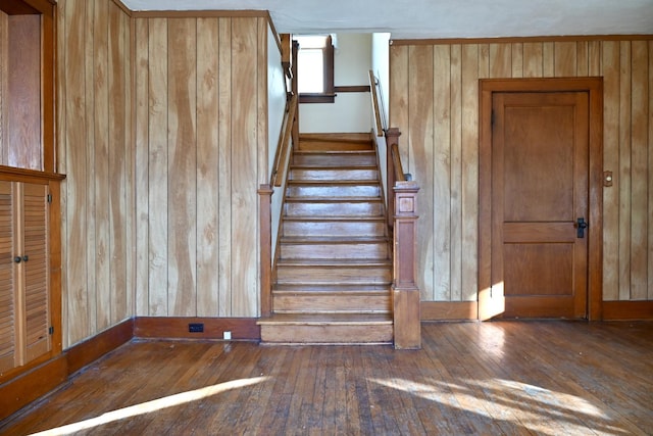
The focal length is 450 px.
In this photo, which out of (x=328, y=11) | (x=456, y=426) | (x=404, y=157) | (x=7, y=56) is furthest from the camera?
(x=404, y=157)

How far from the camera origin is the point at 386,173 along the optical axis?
4.39 meters

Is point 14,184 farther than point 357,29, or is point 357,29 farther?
point 357,29

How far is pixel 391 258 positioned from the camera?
4016 mm

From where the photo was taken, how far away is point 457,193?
414 centimetres

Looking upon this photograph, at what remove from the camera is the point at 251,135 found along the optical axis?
356 cm

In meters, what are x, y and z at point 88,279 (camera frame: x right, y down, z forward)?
(-1.56, 0.40, 2.96)

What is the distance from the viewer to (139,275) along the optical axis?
3590 mm

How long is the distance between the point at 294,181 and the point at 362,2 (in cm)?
198

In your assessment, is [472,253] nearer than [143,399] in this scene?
No

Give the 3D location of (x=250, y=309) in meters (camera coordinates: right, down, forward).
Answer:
(-0.60, 0.72, 3.54)

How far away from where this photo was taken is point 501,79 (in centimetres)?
414

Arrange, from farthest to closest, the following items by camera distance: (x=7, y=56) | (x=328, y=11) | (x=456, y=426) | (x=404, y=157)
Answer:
(x=404, y=157), (x=328, y=11), (x=7, y=56), (x=456, y=426)

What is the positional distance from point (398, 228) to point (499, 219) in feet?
4.49

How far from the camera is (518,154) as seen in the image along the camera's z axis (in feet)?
13.7

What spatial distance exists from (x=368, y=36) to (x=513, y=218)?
360 centimetres

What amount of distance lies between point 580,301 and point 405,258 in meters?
2.02

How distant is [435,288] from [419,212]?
27.7 inches

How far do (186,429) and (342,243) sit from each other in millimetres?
2270

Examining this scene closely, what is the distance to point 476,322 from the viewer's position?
13.3 ft

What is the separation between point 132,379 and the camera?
271 cm

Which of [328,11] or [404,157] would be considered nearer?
[328,11]

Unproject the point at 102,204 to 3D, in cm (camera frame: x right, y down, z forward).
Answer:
(-156, -9, 315)
